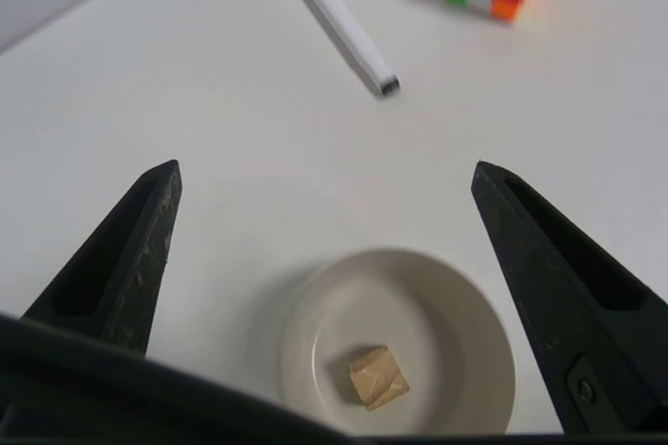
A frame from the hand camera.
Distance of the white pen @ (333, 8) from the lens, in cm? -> 35.2 cm
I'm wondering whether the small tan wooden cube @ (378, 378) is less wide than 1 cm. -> No
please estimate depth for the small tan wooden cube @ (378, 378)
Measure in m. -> 0.241 m
